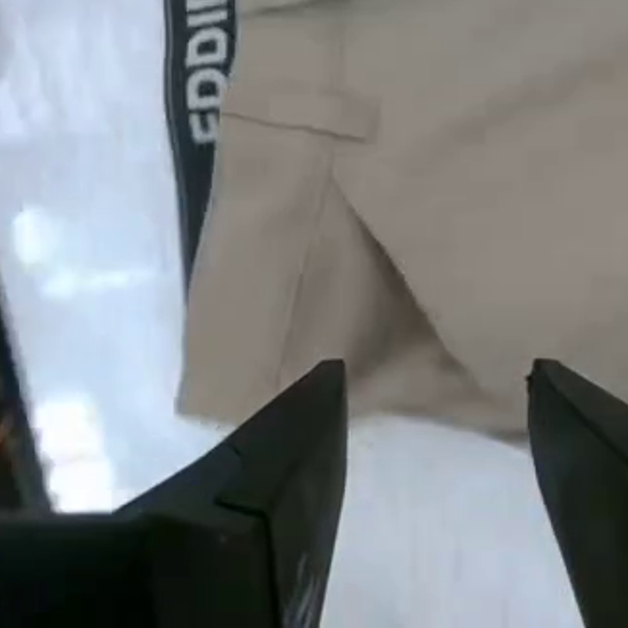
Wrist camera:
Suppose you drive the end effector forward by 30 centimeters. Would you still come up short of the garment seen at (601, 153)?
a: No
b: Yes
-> a
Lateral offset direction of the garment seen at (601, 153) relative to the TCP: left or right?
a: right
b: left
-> a
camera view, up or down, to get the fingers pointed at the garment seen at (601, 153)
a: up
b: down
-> a
